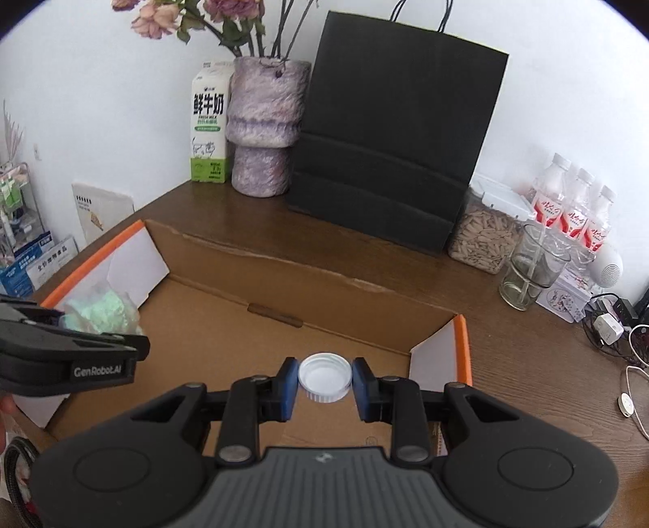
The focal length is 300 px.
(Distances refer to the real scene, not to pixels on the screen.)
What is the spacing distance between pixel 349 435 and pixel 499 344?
8.82 inches

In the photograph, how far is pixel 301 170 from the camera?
429 mm

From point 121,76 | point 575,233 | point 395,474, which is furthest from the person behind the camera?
point 121,76

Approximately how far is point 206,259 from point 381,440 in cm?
22.9

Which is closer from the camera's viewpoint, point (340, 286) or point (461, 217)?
point (340, 286)

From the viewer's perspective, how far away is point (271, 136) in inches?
16.02

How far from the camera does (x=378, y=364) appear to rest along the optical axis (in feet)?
0.903

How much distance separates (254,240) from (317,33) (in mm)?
359

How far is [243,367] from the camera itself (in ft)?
0.824

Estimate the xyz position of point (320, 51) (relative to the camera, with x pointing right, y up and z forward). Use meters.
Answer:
(-0.006, 0.331, 0.315)

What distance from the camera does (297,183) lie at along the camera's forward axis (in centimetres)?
44.3

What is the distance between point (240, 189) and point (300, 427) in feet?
1.350

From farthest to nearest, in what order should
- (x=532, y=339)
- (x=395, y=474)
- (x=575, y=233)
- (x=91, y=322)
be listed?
(x=575, y=233), (x=532, y=339), (x=91, y=322), (x=395, y=474)

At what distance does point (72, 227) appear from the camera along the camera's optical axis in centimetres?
97.1

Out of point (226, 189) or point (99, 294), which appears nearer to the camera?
point (99, 294)

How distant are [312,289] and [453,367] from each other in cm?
13.6

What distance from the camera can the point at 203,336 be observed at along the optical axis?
0.266 meters

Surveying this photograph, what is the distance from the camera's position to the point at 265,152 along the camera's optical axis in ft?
1.442

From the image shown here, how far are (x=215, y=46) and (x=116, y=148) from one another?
1.488 ft

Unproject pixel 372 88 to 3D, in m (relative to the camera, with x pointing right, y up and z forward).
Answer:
(0.063, 0.272, 0.331)

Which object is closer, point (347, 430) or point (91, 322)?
point (91, 322)

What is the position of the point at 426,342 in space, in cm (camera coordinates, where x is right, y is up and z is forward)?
(9.4, -4.5, 26.7)

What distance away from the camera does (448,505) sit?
40mm
